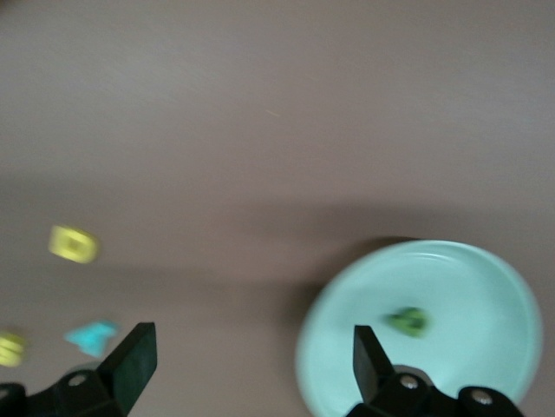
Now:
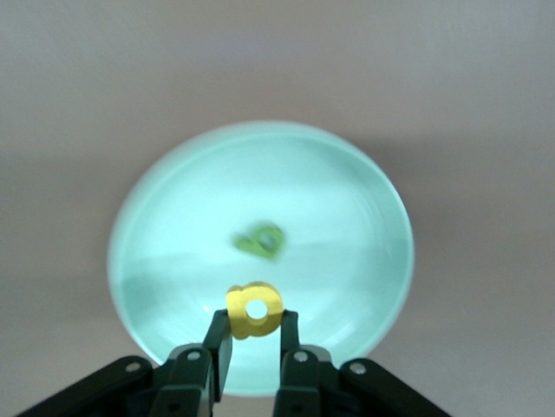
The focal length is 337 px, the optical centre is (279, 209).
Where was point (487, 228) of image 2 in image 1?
out of view
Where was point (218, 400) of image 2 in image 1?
on the gripper
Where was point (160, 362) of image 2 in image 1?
[323, 411]
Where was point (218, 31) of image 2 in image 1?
[413, 166]
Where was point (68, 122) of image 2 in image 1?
[295, 216]
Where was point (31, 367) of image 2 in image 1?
[209, 399]
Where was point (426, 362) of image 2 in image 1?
out of view
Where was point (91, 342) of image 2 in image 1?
[260, 385]
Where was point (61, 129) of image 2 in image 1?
[288, 221]
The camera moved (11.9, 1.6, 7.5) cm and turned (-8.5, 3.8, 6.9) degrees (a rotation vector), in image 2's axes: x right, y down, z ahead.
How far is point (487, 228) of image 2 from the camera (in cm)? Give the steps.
Match in image 1: out of view, so can't triangulate
Depth ≈ 26.4 cm
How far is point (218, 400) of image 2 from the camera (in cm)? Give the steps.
Match in image 1: it moves with the camera, so can't triangulate
Depth ≈ 13.2 cm
